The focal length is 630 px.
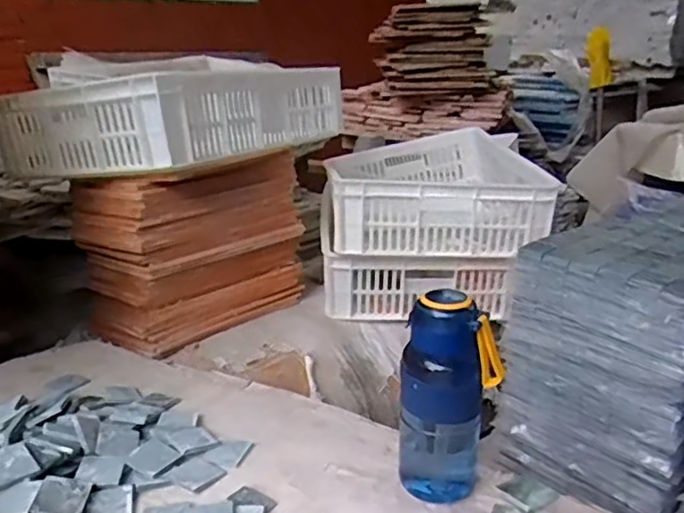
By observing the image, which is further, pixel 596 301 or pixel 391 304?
pixel 391 304

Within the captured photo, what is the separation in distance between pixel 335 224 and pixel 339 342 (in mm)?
216

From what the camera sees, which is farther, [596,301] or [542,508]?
[596,301]

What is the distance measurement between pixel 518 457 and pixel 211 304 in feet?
2.094

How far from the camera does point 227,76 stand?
98.1cm

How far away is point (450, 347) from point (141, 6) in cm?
202.2

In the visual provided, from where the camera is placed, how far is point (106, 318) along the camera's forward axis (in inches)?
44.73

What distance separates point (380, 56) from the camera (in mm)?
2302

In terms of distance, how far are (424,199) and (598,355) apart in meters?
0.390

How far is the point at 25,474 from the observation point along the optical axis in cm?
66.7

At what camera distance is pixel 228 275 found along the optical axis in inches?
44.88

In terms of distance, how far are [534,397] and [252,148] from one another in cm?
66.5

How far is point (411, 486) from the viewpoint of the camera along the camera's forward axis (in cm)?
66.7

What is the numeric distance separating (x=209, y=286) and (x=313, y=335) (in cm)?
20.5

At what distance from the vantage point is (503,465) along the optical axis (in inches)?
46.43

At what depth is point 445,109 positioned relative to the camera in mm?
2384

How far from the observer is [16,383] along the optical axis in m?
0.982

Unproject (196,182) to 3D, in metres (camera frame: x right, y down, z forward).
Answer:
(-0.237, -0.121, 1.040)

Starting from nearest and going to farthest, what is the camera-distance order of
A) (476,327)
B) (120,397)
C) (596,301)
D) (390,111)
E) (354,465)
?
(476,327) → (354,465) → (120,397) → (596,301) → (390,111)

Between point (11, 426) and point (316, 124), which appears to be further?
point (316, 124)

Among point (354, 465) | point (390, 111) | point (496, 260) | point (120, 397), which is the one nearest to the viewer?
point (354, 465)

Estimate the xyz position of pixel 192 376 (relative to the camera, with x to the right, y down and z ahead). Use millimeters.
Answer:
(-229, 184, 961)

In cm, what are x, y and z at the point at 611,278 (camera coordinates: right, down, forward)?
(42.9, 3.6, 98.7)
